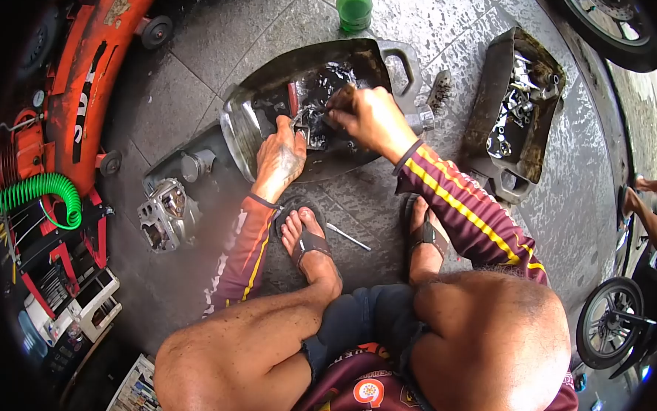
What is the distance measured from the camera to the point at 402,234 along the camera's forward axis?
464 mm

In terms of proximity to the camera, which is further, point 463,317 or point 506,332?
point 463,317

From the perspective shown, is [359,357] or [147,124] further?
[147,124]

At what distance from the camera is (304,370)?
18.3 cm

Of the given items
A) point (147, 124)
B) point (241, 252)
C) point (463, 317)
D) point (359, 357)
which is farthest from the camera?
point (147, 124)

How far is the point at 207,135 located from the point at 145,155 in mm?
271

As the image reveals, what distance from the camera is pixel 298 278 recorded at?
55.5cm

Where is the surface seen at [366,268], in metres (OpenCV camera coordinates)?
(0.087, 0.148, 0.518)

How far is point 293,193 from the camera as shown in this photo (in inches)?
18.64

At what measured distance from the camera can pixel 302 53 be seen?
0.966ft

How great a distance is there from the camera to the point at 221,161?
18.19 inches

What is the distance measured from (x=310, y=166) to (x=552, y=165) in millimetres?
591

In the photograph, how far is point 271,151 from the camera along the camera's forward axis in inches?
12.98

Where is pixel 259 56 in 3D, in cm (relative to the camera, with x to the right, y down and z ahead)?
(-14.6, -30.0, 37.6)

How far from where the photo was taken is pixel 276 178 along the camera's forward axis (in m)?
0.322

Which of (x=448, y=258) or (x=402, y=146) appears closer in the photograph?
(x=402, y=146)

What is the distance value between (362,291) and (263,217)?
0.796 feet

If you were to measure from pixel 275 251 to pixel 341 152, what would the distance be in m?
0.283

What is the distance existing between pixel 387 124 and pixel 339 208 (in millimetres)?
247

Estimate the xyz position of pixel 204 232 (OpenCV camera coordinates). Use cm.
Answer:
(-35.8, 8.1, 58.6)

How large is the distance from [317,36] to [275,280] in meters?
0.579

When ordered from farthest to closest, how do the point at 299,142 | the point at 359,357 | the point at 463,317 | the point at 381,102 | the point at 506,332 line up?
the point at 299,142, the point at 381,102, the point at 359,357, the point at 463,317, the point at 506,332

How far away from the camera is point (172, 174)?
0.506 metres
